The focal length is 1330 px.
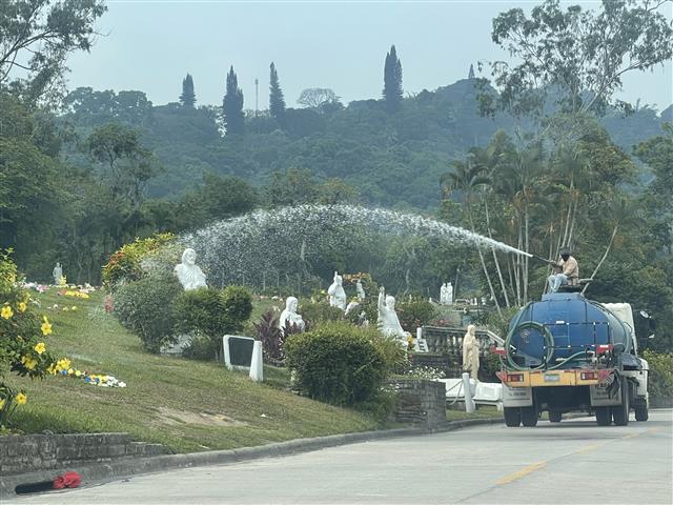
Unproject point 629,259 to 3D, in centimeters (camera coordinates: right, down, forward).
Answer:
(1566, 37, 7125)

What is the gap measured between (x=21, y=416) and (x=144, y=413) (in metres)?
4.25

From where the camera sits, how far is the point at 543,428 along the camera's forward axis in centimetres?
3083

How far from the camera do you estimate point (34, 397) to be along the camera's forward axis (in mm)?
19406

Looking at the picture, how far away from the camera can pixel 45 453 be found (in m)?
16.0

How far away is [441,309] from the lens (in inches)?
2467

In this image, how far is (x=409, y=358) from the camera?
39.4 meters

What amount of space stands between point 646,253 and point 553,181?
1872 cm

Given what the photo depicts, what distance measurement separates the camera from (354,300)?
48000 mm

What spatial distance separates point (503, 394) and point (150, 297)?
8.47 m

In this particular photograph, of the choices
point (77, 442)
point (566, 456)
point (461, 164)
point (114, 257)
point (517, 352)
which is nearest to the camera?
point (77, 442)

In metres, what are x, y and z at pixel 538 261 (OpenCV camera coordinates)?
(10.66, 0.47, 70.19)

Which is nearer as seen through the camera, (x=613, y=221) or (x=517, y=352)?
(x=517, y=352)

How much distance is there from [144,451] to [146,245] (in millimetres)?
26034

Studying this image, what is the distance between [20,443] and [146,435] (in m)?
3.82

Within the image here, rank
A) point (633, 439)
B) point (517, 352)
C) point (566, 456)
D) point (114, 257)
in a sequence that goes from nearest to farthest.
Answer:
point (566, 456) → point (633, 439) → point (517, 352) → point (114, 257)

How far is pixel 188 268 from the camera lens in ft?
108

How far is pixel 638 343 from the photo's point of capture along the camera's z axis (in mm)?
36719

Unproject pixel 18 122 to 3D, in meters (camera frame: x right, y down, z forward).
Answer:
(-18.20, -7.43, 76.25)

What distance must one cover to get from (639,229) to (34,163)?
33134mm

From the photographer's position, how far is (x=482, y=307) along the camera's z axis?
6569 centimetres

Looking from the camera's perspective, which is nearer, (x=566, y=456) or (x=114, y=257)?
(x=566, y=456)

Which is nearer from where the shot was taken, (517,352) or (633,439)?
(633,439)
